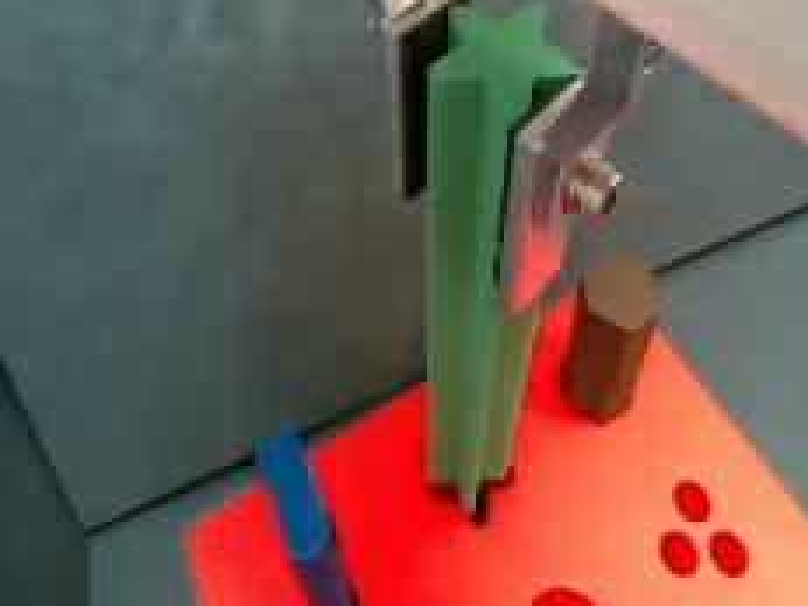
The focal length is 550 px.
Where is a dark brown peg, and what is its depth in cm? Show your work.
Location: (617, 313)
Edges: (574, 328), (644, 351)
Size in pixels = sqrt((644 - 574)^2 + (351 - 328)^2) = 74 px
Actual size ≈ 3.0 cm
Distance = focal length * actual size / size in pixels = 550 * 3.0 / 74 = 22.3 cm
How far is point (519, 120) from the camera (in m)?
0.118
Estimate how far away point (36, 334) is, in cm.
26.7
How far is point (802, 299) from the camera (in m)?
0.356
